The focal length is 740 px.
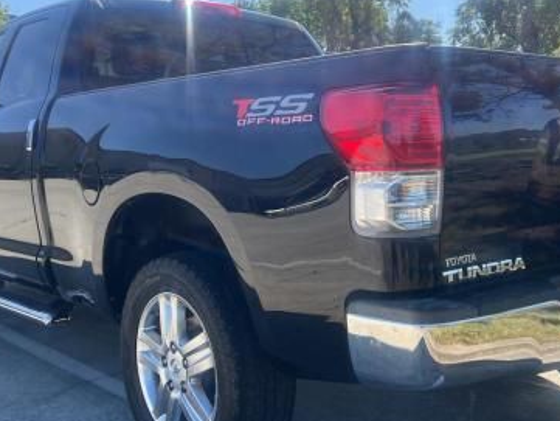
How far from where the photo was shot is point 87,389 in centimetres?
402

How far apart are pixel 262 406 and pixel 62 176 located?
1513 mm

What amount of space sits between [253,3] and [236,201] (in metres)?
39.6

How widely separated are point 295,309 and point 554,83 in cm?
118

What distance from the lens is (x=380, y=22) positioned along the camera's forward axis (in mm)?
40587

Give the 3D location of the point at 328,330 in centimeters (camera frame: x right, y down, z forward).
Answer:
(15, 38, 233)

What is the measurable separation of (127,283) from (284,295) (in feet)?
4.35

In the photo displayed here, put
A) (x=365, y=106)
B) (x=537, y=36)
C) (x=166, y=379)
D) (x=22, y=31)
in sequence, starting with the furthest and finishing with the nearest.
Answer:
(x=537, y=36), (x=22, y=31), (x=166, y=379), (x=365, y=106)

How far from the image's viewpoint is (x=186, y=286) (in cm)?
279

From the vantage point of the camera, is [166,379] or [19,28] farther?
[19,28]

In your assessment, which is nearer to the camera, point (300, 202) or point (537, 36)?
point (300, 202)

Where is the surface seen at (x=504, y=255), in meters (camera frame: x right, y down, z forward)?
(0.73, 0.15, 2.38)

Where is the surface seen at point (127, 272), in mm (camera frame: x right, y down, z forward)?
(-704, 289, 3522)

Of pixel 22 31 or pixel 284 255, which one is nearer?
pixel 284 255

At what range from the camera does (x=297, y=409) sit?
3625mm

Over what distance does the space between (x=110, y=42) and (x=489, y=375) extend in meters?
2.73

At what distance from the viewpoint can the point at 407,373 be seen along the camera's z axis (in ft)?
6.94

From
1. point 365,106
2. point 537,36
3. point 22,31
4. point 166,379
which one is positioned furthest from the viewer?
point 537,36

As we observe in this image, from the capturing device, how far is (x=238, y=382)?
263 cm

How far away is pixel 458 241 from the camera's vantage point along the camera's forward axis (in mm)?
2223

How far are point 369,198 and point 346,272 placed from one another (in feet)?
0.81

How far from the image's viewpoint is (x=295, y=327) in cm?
243

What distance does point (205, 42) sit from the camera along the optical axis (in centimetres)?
434
